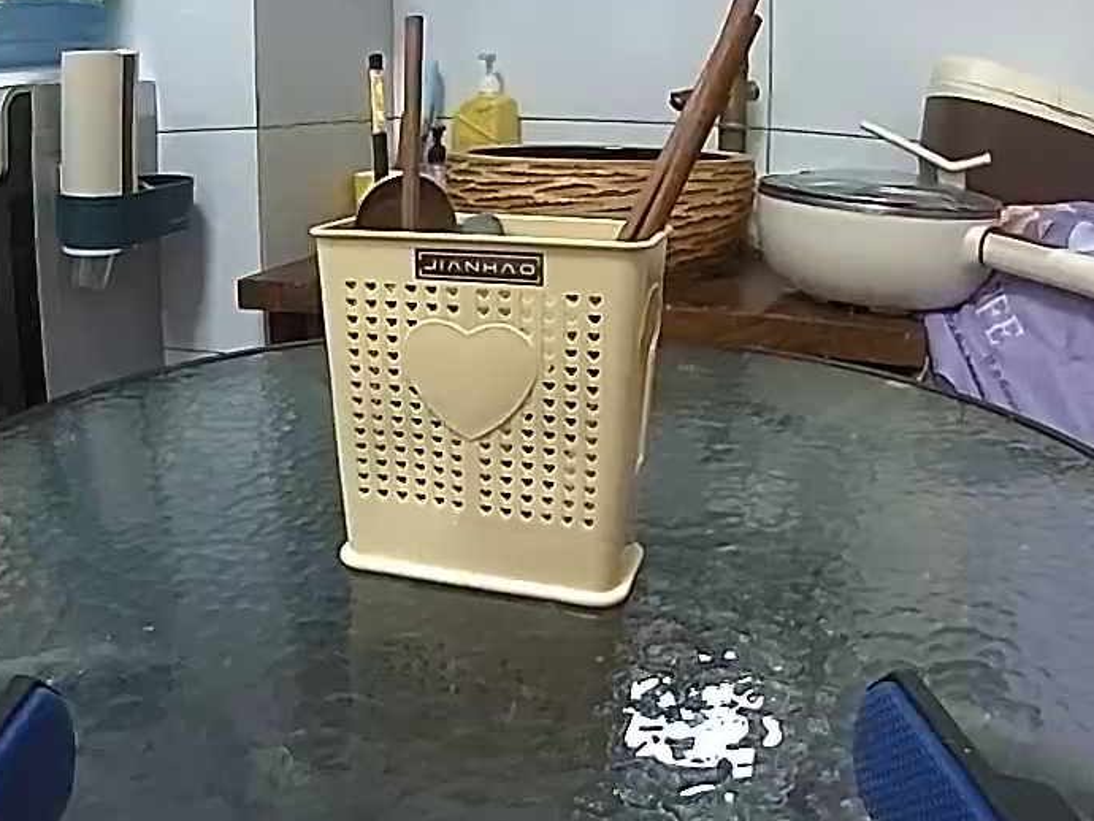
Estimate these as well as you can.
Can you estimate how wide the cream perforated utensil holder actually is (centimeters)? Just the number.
13.3
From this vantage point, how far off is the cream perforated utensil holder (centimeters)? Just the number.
39.2
